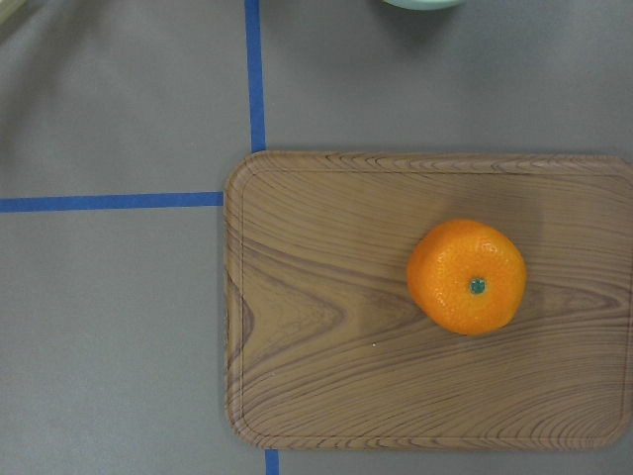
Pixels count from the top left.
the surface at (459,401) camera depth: 328mm
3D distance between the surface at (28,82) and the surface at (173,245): 153mm
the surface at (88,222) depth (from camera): 331mm
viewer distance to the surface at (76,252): 332mm
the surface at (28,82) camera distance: 323mm
